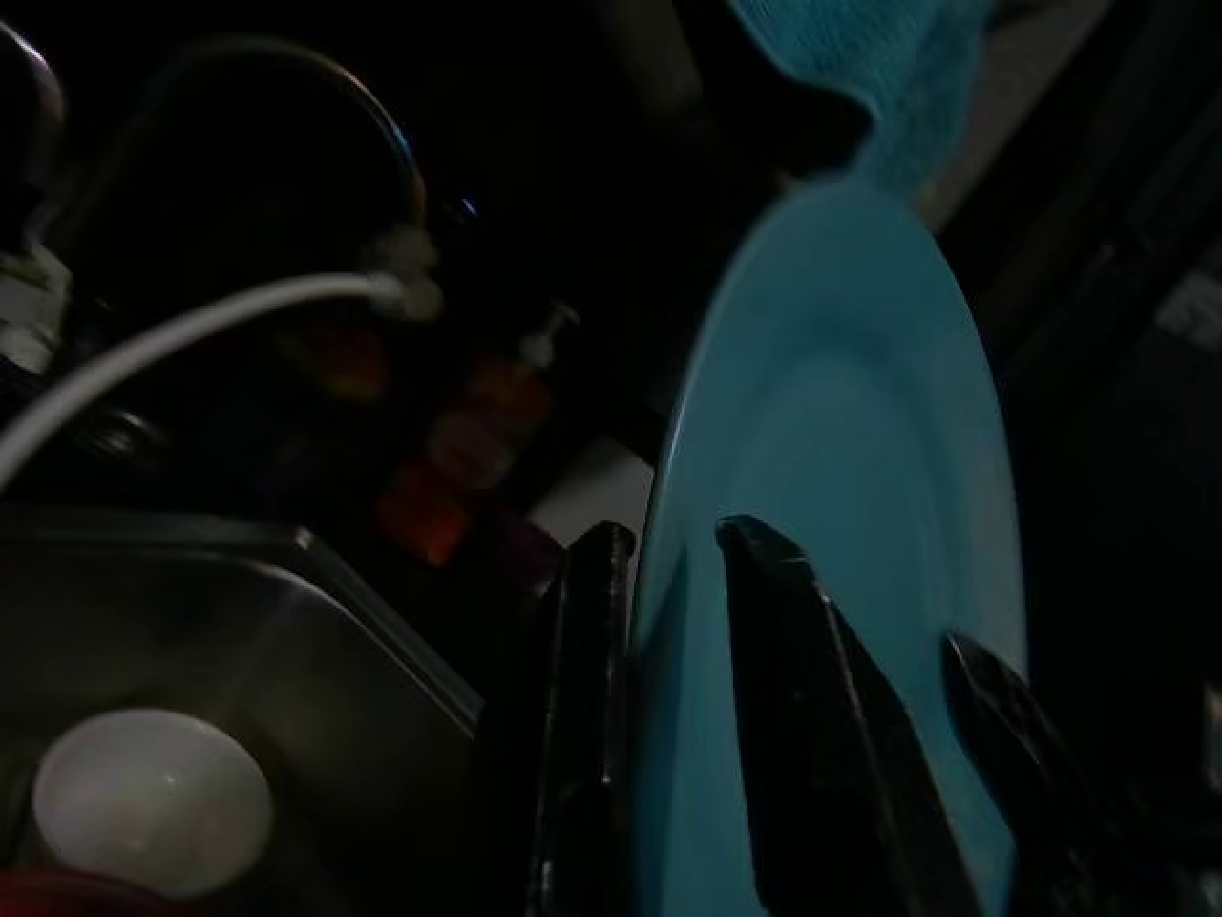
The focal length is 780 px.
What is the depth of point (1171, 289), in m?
0.875
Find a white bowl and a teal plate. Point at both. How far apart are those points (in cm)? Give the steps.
White bowl: pixel (149, 801), depth ≈ 52.0 cm
Teal plate: pixel (837, 419), depth ≈ 17.5 cm
Offset across the image ≈ 43.7 cm
Depth offset = 52.0 − 17.5 = 34.5 cm
Distance = √(offset across the image² + depth offset²) = √(43.7² + 34.5²) = 55.7 cm
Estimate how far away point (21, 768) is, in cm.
48.4
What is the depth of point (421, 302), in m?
0.484
